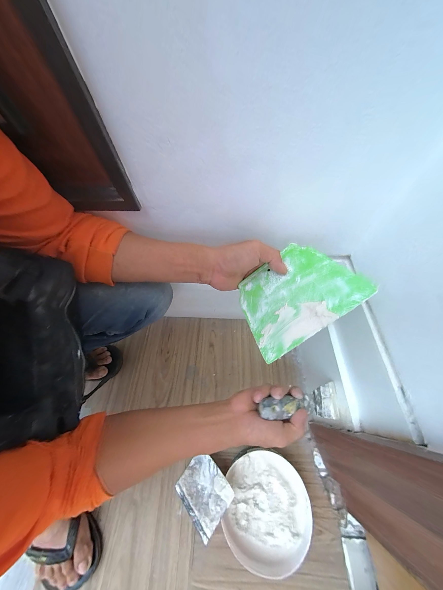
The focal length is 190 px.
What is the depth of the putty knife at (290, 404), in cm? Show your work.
Edges: (257, 412), (336, 399)
Physical size parallel to the image plane ≈ 13.3 cm
Size in pixels = √((336 − 257)² + (412 − 399)²) = 80 px
Distance = focal length × physical size / size in pixels = 190 × 13.3 / 80 = 31.6 cm
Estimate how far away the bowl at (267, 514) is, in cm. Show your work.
Edges: (268, 450), (268, 579)
Physical size parallel to the image plane ≈ 26.9 cm
Size in pixels = 579 − 450 = 129 px
Distance = focal length × physical size / size in pixels = 190 × 26.9 / 129 = 39.6 cm
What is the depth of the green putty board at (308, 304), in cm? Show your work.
Edges: (262, 355), (373, 282)
Physical size parallel to the image plane ≈ 19.7 cm
Size in pixels = √((373 − 262)² + (355 − 282)²) = 133 px
Distance = focal length × physical size / size in pixels = 190 × 19.7 / 133 = 28.1 cm
